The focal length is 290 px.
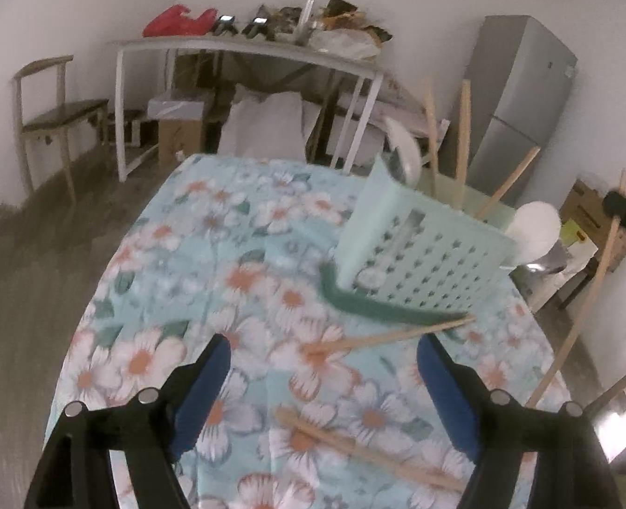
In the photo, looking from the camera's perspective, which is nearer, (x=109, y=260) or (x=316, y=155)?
(x=109, y=260)

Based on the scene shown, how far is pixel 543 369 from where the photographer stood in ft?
0.884

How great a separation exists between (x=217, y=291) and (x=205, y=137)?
52.93 inches

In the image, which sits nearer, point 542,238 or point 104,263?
point 542,238

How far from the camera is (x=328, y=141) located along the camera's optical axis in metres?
1.799

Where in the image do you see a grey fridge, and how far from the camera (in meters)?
(520, 106), 1.396 meters

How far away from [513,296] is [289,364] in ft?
1.194

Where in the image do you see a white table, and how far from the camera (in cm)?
[245,49], 85.4 cm

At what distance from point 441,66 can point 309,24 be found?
1.310 metres

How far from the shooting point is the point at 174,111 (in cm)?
111.2

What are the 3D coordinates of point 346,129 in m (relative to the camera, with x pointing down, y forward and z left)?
(-0.798, 1.703, -0.207)

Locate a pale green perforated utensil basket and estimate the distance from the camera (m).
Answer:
(418, 255), 0.229 m

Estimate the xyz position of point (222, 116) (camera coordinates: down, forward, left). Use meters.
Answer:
(-0.704, 1.292, 0.463)

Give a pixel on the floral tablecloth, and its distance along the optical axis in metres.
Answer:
(237,278), 0.268 metres

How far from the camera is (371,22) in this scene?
1.536 meters

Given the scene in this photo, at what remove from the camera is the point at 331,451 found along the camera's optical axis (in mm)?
168

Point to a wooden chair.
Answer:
(58,110)

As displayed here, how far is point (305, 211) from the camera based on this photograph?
1.211 ft

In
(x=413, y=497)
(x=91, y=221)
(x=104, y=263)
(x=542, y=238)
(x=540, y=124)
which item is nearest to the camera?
(x=413, y=497)

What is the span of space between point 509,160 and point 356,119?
3.850 feet

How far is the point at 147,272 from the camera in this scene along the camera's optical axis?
0.250m

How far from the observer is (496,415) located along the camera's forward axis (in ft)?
0.186
